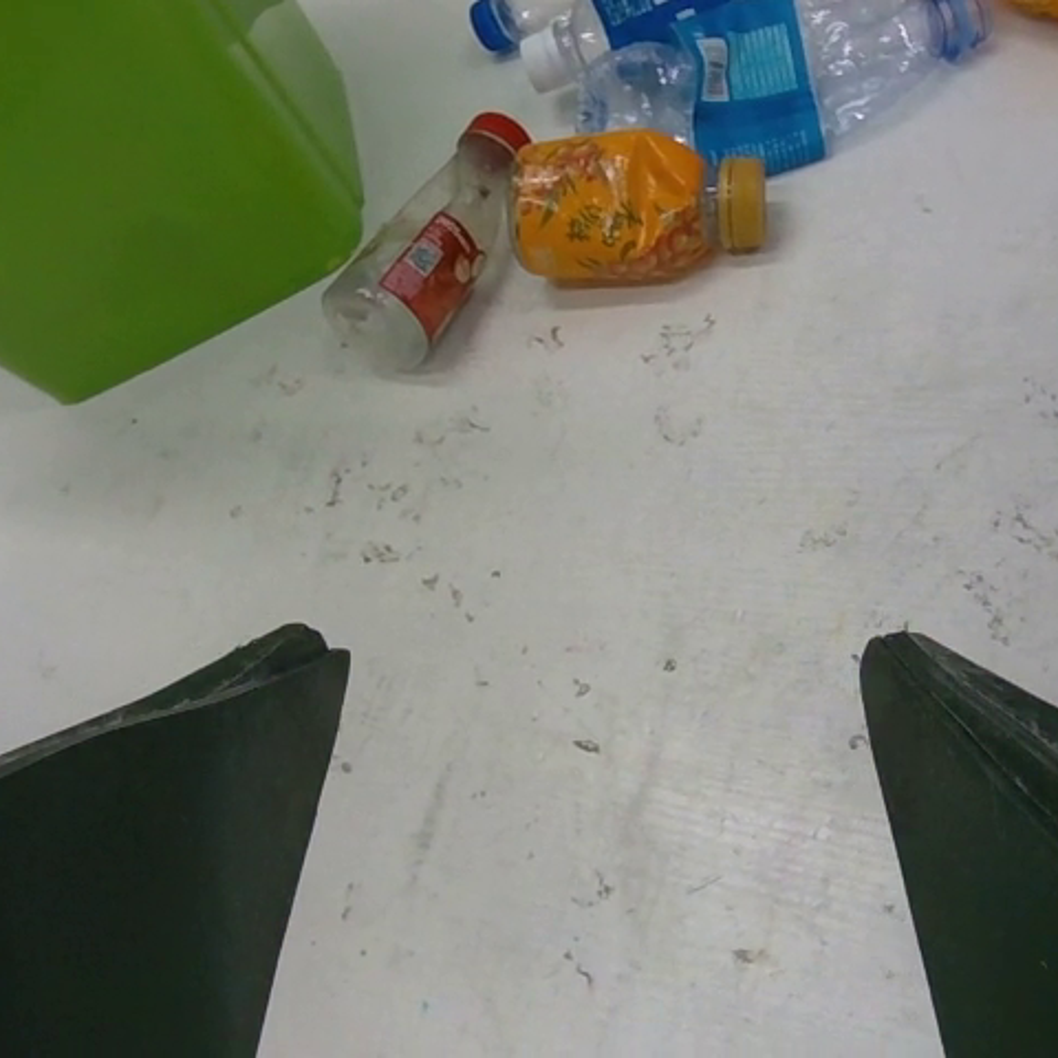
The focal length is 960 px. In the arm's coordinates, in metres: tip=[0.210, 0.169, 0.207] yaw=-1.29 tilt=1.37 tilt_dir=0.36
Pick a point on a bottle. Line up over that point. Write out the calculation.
Bottle: pixel (400, 292)
Where the gripper would land: (818, 850)
Offset right in the image ≈ -0.164 m
Offset up in the image ≈ 0.254 m
Image right, in the arm's axes = (cos(yaw), sin(yaw)) = (cos(-1.29), sin(-1.29)) = (0.277, -0.961)
Image up, in the arm's axes = (-sin(yaw), cos(yaw)) = (0.961, 0.277)
Move = offset right · image right + offset up · image up = -0.164 · (0.277, -0.961) + 0.254 · (0.961, 0.277) = (0.199, 0.228) m
Target = tip + move = (0.210, 0.169) + (0.199, 0.228) = (0.409, 0.397) m
Distance to move = √(0.199² + 0.228²) = 0.303 m
Lined up before moving (within 0.02 m)? 0.303 ≥ 0.02, so no
